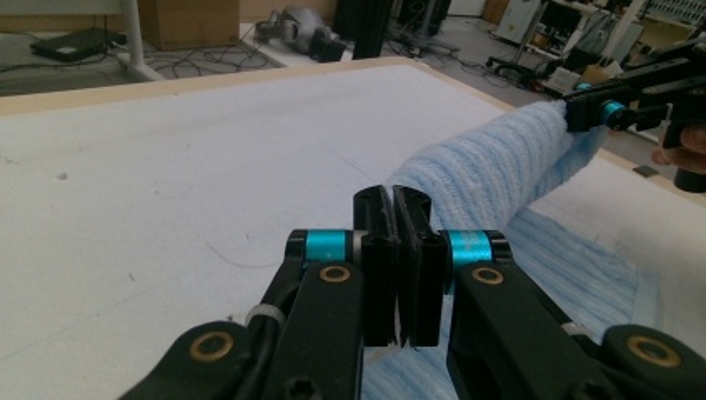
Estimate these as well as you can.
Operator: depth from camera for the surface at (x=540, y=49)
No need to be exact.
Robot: 3.77 m
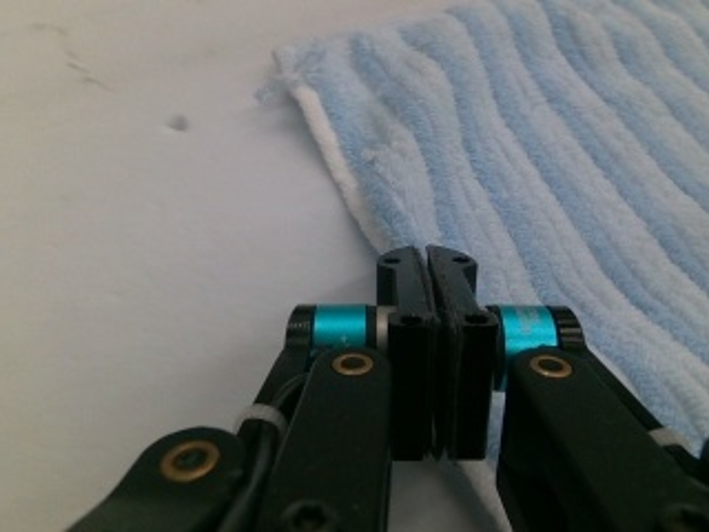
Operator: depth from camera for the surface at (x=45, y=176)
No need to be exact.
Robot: 0.14 m
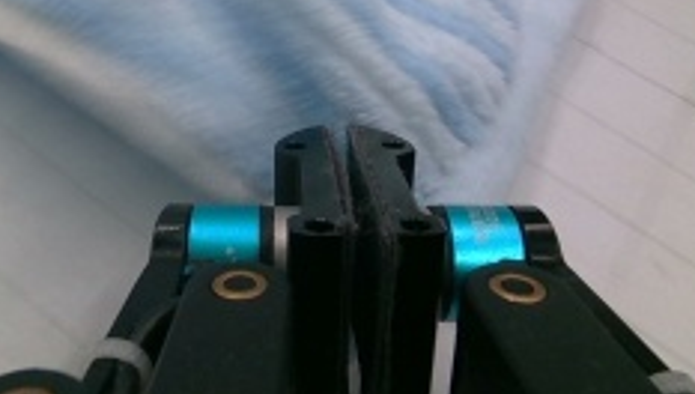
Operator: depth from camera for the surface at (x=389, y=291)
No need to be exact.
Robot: 0.08 m
